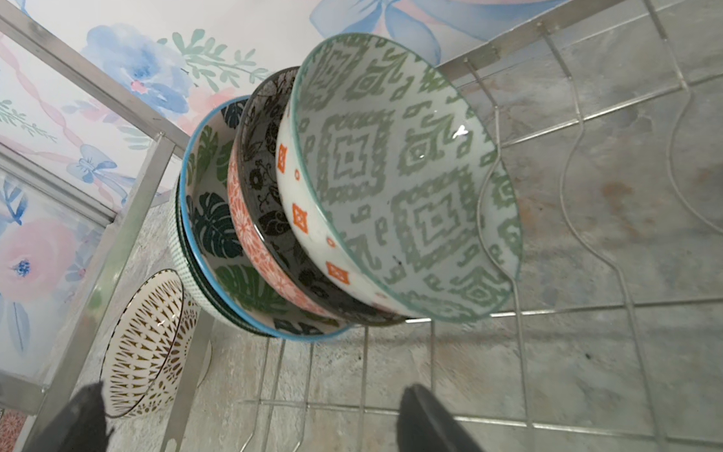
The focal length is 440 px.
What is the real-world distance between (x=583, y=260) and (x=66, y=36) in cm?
49.5

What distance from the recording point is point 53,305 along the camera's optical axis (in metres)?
0.69

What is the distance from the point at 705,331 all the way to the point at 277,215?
0.543 feet

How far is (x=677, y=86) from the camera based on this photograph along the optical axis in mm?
251

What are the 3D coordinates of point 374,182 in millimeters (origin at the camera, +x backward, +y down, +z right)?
(-203, -19, 4)

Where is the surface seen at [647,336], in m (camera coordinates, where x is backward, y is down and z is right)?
(-0.216, 0.038, 0.109)

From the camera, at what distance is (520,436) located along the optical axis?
0.23 m

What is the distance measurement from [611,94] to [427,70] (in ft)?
0.37

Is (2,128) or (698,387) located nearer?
(698,387)

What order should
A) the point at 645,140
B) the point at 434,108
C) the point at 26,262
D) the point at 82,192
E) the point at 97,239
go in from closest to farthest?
the point at 434,108, the point at 645,140, the point at 26,262, the point at 82,192, the point at 97,239

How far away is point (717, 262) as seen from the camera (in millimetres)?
214

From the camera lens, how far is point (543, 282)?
0.806 feet

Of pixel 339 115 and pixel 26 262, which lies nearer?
pixel 339 115

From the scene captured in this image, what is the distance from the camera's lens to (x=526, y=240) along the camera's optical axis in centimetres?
26.0

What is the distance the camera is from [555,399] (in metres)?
0.22

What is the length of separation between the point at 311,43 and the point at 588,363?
28.8 cm

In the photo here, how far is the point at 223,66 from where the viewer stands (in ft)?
1.34

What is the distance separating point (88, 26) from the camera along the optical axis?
0.38 metres

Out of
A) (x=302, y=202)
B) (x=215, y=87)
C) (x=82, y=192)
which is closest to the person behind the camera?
(x=302, y=202)

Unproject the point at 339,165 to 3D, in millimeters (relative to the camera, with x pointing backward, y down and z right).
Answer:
(-193, -25, -11)

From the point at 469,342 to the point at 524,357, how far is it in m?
0.03

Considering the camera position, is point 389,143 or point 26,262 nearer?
point 389,143

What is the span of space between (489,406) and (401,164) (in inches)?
4.47
